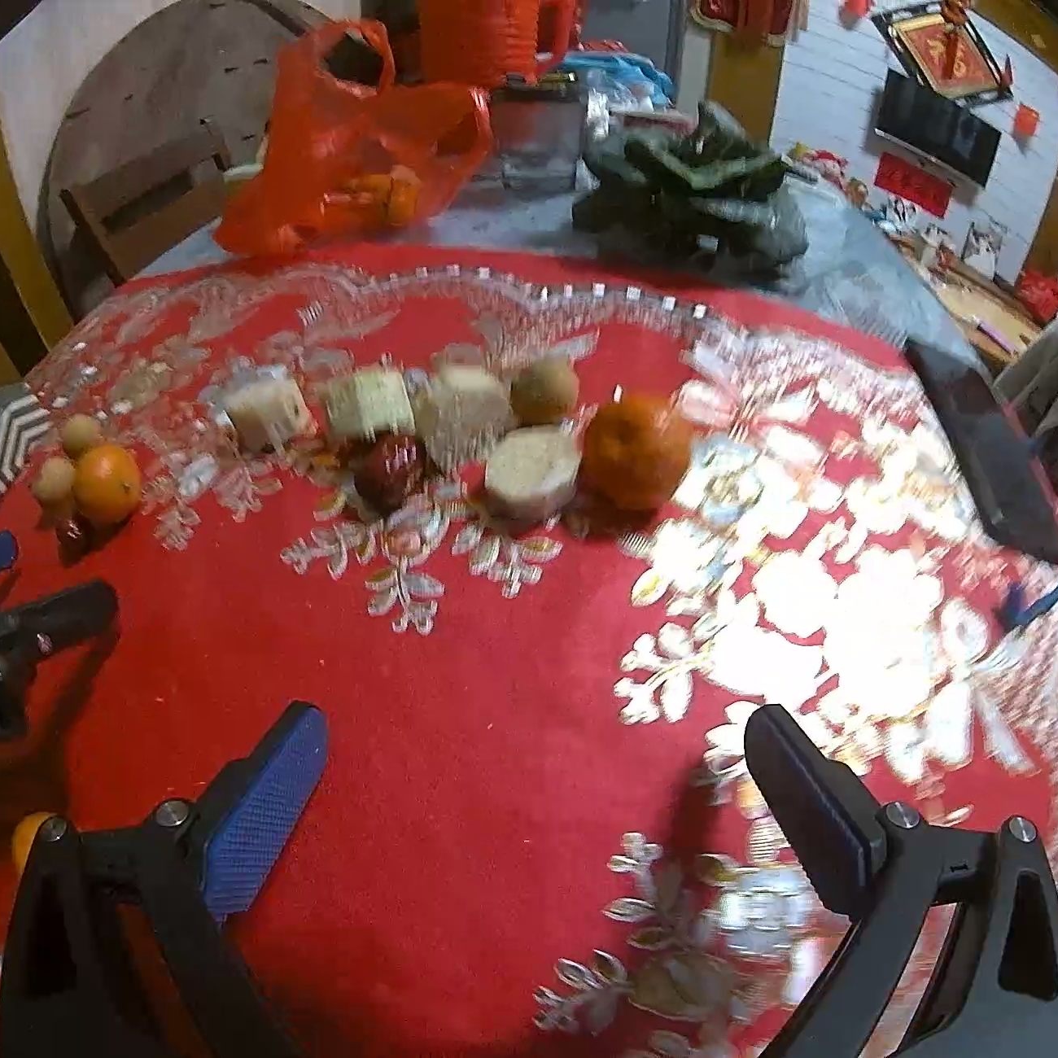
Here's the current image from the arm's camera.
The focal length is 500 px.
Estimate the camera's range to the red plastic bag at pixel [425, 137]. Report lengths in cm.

29.1cm

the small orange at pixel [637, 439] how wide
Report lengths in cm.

3.2cm

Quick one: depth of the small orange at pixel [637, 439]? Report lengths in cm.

14.0cm

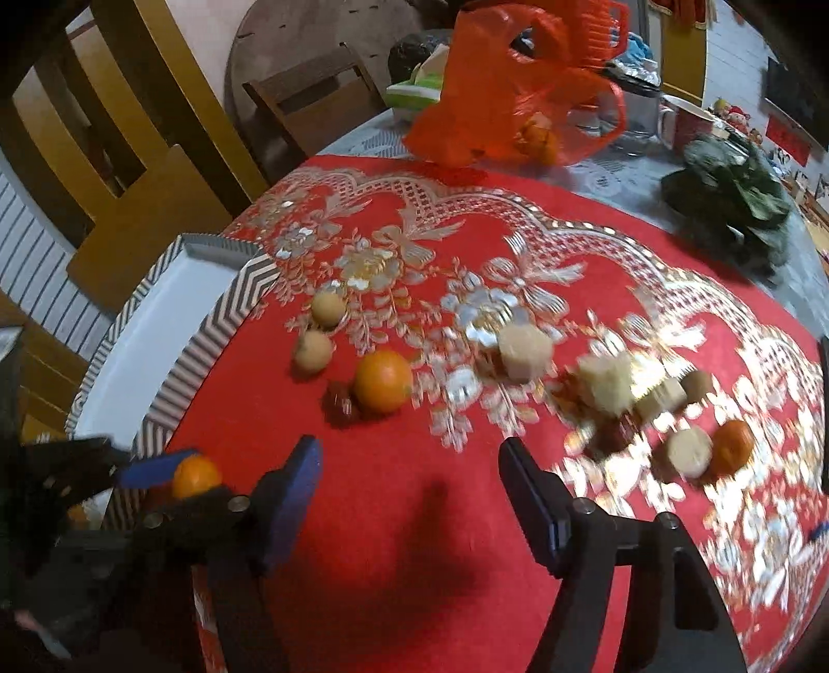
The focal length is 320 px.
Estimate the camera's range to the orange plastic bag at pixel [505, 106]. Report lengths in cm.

18.5cm

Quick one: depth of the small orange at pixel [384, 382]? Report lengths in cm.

16.5cm

